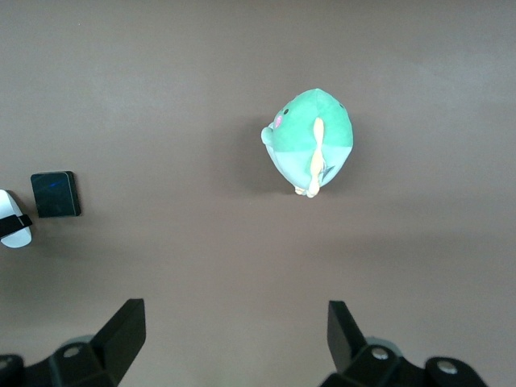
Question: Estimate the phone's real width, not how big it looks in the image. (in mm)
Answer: 80 mm.

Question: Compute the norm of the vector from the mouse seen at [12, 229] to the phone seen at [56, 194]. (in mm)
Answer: 97 mm.

